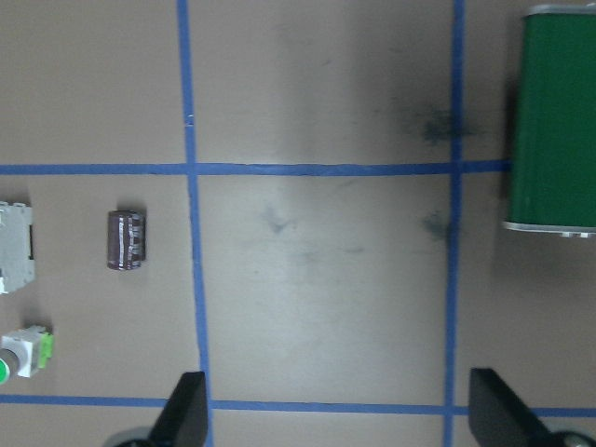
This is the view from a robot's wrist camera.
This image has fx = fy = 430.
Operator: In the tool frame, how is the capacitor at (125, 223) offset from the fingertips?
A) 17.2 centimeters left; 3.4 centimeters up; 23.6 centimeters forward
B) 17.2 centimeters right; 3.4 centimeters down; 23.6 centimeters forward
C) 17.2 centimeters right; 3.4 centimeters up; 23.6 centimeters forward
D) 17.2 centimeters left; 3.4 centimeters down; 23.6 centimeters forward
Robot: A)
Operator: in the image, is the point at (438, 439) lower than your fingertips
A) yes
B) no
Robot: A)
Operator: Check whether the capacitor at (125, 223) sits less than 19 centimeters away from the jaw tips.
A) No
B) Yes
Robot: A)
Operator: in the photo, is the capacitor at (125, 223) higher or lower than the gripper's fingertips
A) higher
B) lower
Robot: A)
